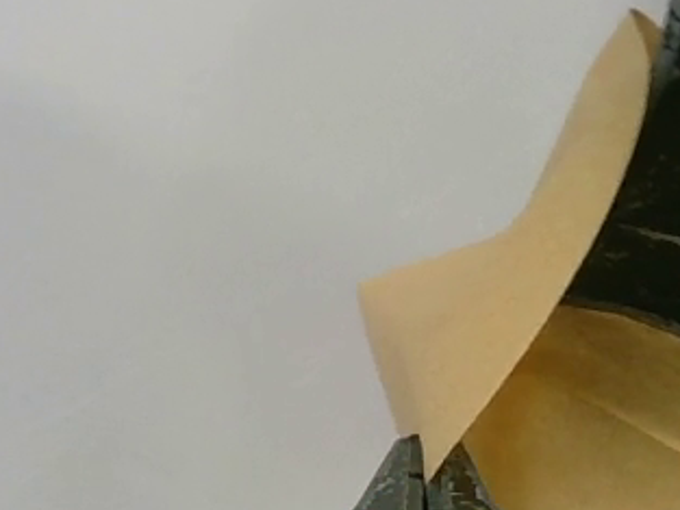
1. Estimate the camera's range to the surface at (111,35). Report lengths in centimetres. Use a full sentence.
The depth of the surface at (111,35) is 57.9 cm.
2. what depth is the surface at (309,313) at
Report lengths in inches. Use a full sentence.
In camera coordinates, the surface at (309,313) has a depth of 26.7 in.
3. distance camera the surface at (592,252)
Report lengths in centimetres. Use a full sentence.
The distance from the camera to the surface at (592,252) is 17.9 cm.
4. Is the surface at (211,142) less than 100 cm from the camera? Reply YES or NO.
YES
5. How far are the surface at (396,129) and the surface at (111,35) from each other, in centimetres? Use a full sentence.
As the crow flies, the surface at (396,129) to the surface at (111,35) is 20.6 cm.
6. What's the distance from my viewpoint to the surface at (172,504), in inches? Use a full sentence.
The distance from the camera to the surface at (172,504) is 27.5 in.
